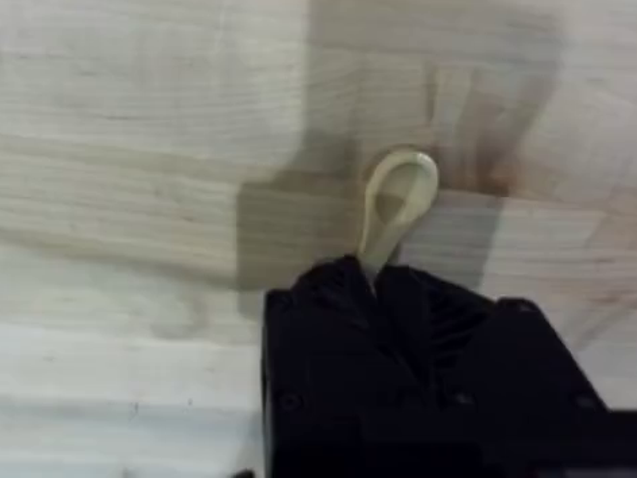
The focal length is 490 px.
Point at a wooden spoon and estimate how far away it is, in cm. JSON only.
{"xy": [393, 209], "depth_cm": 20.4}
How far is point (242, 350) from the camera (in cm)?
23.3
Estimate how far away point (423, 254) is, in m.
0.208
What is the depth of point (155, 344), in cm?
22.9
